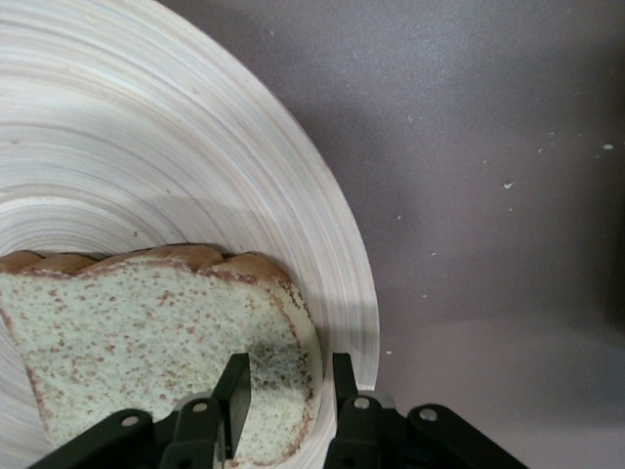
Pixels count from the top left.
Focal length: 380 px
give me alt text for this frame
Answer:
Black gripper fingers at the edge of a bread slice on a pale round plate.
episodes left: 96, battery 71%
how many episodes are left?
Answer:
96 episodes
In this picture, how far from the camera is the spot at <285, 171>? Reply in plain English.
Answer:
It's about 14.5 cm away.
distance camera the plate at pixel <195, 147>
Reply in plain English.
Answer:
Around 14.9 cm.
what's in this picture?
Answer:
A slice of bread sits on a round, pale streaked plate on a grey surface, with two black gripper fingers at its lower right edge.
